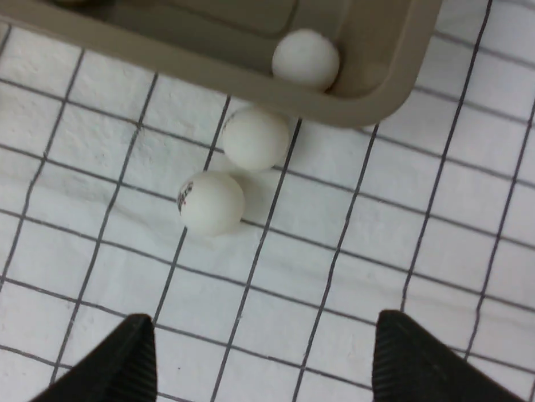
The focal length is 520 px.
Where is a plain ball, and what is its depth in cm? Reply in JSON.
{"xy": [307, 53], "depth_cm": 29.8}
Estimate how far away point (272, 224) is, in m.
0.325
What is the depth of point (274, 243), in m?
0.325
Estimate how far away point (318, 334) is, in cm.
32.3
